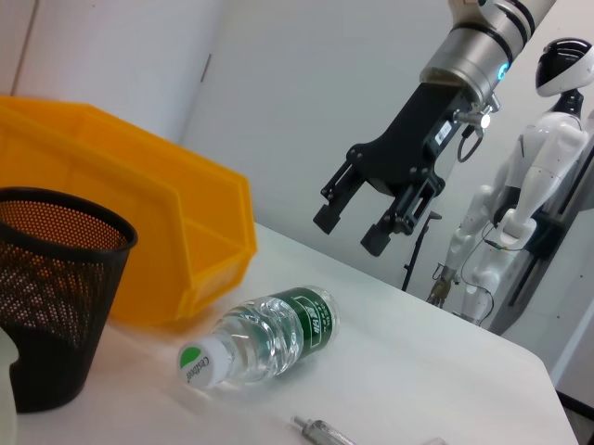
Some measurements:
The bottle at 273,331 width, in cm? 5.7
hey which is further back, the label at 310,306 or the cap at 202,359 label
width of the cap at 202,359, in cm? 3.5
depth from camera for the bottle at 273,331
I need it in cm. 41.1
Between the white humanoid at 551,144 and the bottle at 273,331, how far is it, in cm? 161.0
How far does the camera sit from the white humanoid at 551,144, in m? 1.759
